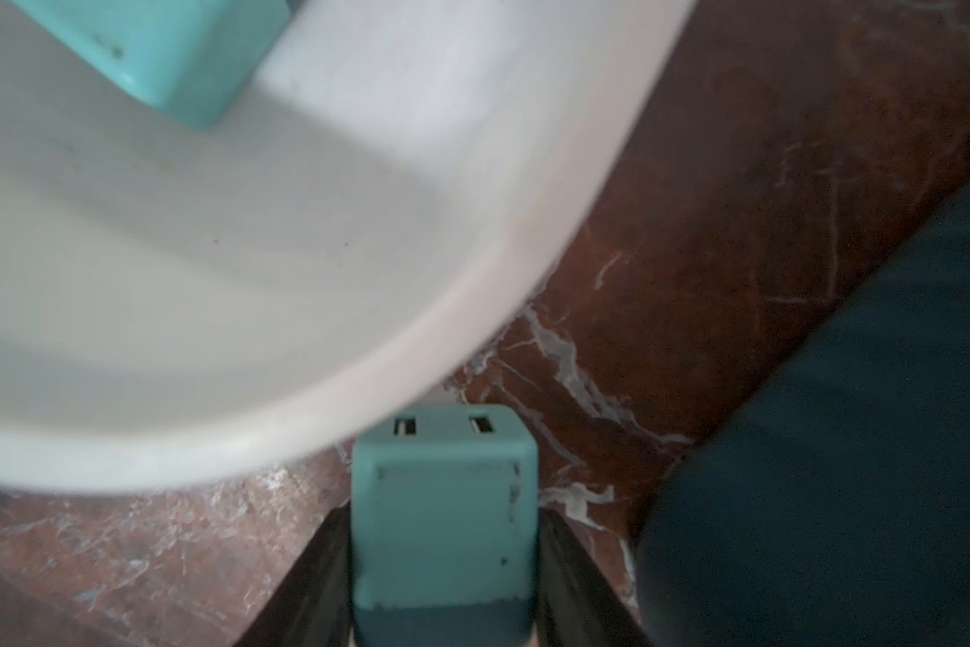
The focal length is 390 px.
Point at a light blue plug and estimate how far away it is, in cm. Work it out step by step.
Location: (444, 508)
Edges: (351, 526), (537, 526)
Apparent span = 537 − 351 = 186 px
Actual span ≈ 3.9 cm
Depth = focal length × actual span ÷ apparent span = 390 × 3.9 ÷ 186 = 8.2 cm
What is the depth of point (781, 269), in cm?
11.0
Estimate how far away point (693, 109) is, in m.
0.102
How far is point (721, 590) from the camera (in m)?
0.078
